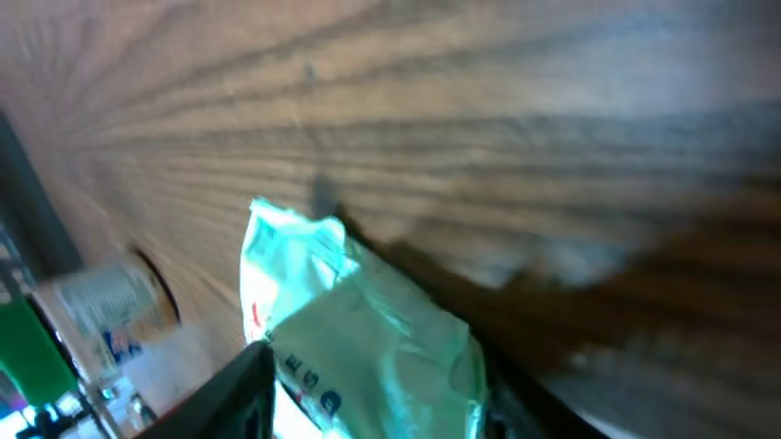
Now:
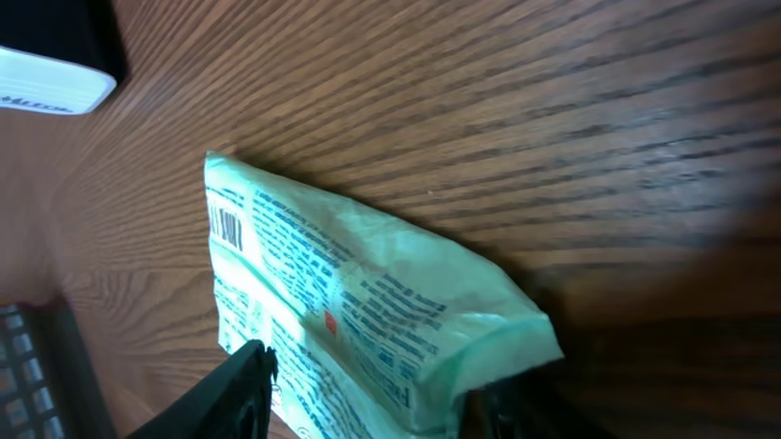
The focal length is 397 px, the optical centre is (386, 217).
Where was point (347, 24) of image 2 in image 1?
out of view
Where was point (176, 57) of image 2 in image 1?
out of view
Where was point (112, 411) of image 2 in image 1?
[59, 207]
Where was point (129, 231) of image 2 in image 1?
out of view
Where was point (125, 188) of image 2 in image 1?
out of view
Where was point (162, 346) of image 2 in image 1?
[114, 130]
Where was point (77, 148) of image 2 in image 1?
out of view
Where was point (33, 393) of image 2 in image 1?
out of view
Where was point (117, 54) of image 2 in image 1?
out of view
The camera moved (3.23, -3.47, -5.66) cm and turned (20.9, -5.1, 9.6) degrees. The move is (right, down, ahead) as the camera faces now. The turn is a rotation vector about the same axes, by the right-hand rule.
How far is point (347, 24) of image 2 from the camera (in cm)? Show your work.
Match in image 1: out of view, so can't triangulate
Depth by eye ≈ 10.4 cm
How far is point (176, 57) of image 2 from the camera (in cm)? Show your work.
Match in image 1: out of view, so can't triangulate
Depth by eye ≈ 16.8 cm
